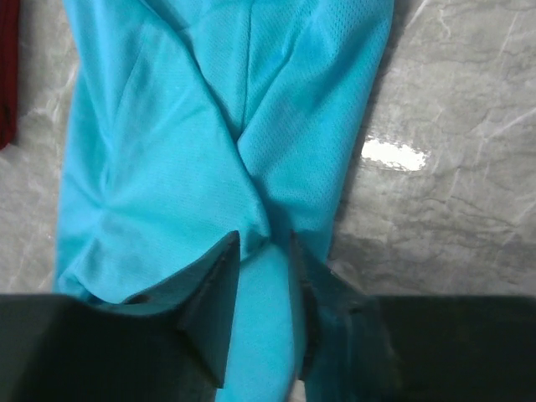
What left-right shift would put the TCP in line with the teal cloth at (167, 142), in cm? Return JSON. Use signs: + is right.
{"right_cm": -5.8}

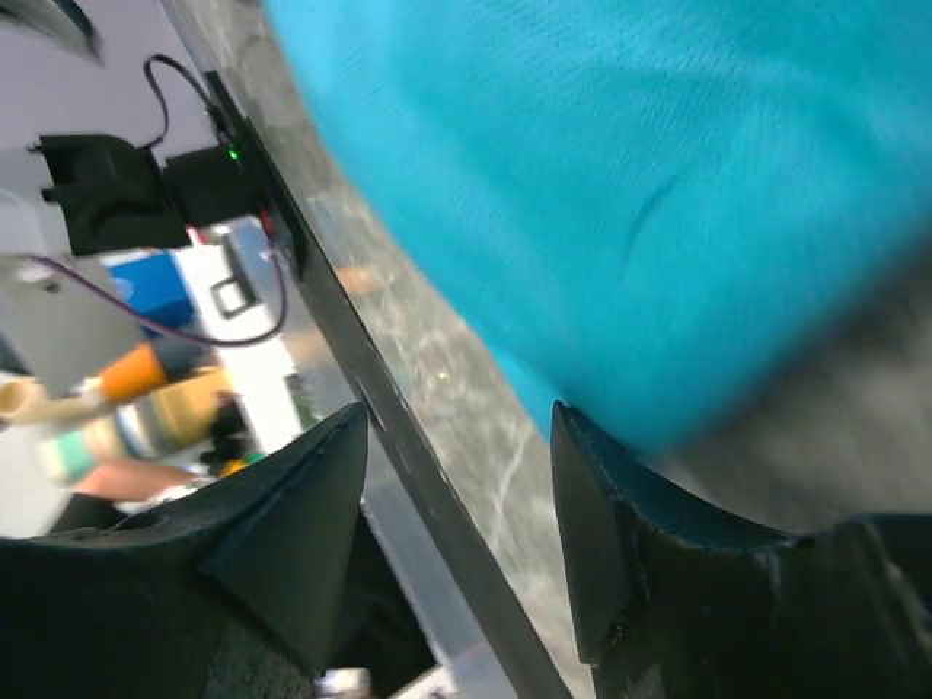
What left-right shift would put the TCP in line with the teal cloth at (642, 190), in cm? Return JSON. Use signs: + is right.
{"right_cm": 3.4}

